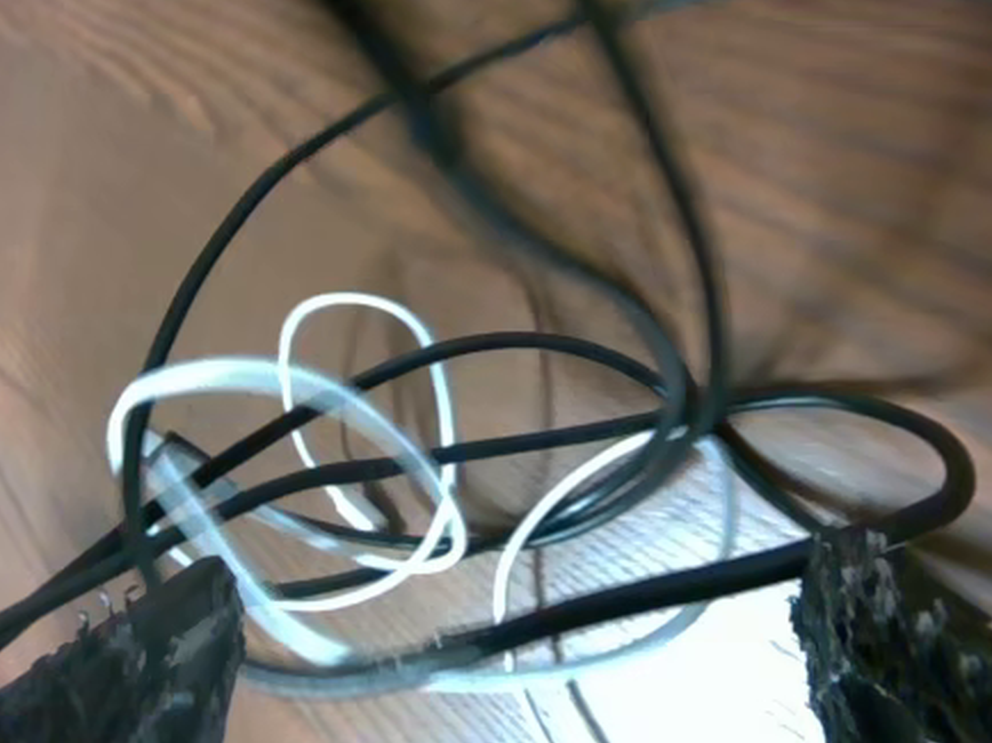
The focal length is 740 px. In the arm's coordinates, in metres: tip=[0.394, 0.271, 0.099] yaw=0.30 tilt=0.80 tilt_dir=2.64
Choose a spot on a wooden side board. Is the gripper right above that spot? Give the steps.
Wooden side board: at (963, 161)
Where the gripper would land: (751, 542)
Gap right in the image ≈ 0.050 m
Gap up in the image ≈ 0.084 m
Image right, in the arm's axes = (cos(yaw), sin(yaw)) = (cos(0.30), sin(0.30)) = (0.955, 0.296)
Image up, in the arm's axes = (-sin(yaw), cos(yaw)) = (-0.296, 0.955)
Move = gap right × image right + gap up × image up = 0.050 × (0.955, 0.296) + 0.084 × (-0.296, 0.955) = (0.023, 0.095) m
Target = tip + move = (0.394, 0.271) + (0.023, 0.095) = (0.417, 0.366) m
Length of the move = √(0.023² + 0.095²) = 0.098 m
Lined up (within 0.02 m)? 0.098 ≥ 0.02, so no
